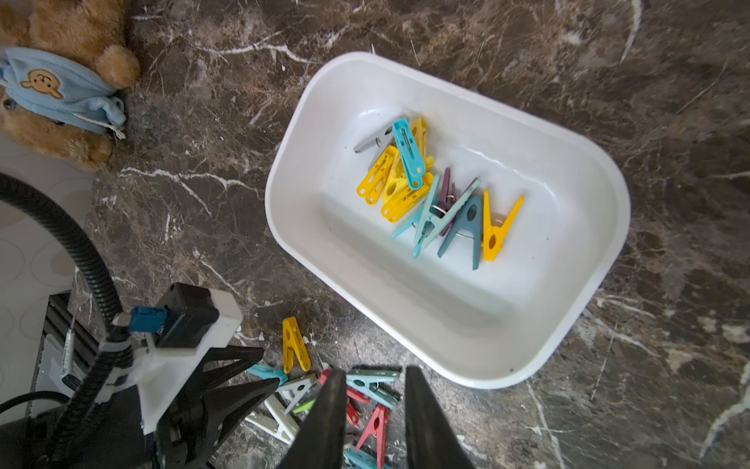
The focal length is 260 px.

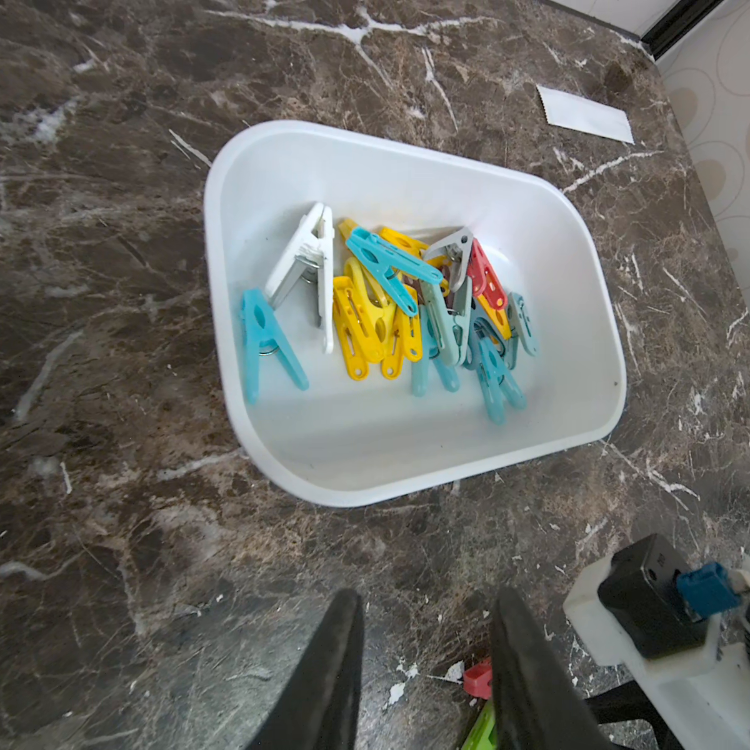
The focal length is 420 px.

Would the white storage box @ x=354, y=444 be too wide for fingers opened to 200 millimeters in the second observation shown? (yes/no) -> no
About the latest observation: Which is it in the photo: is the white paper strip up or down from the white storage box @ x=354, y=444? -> up
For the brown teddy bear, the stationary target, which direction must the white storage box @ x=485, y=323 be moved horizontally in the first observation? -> left
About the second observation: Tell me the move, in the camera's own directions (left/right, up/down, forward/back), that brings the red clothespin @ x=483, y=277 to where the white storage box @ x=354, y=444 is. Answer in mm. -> left 79 millimeters, then down 98 millimeters, then back 44 millimeters
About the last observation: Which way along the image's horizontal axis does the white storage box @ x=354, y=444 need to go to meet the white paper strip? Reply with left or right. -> right
